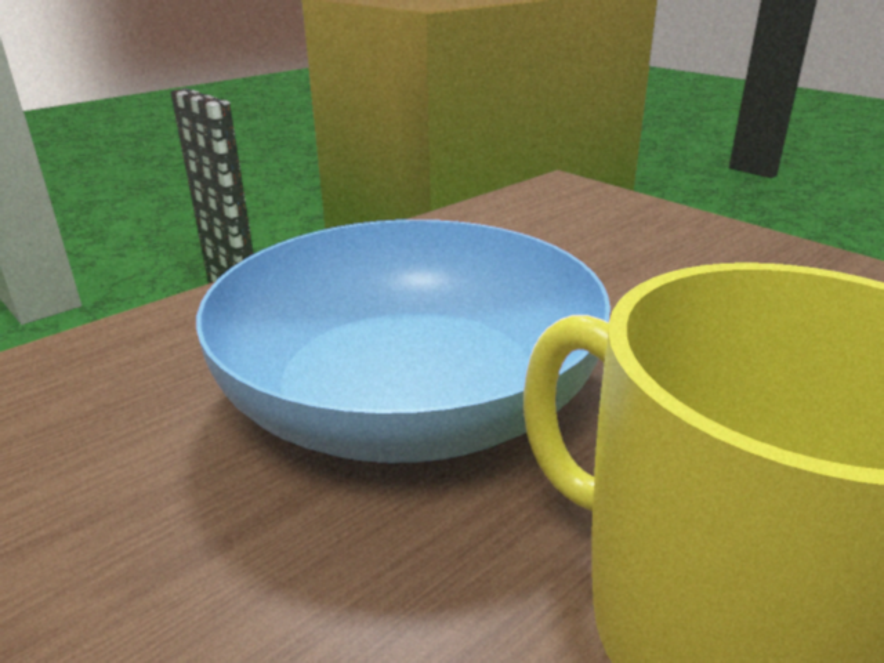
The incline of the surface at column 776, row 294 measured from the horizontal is 90 deg.
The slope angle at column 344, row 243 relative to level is 83 deg.
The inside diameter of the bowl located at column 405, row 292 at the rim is 6.4 inches.
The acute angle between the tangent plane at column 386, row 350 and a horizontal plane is 0 deg.
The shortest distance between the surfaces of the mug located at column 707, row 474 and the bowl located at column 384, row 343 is 0.3 inches.
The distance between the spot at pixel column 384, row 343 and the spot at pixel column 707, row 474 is 8.5 inches.
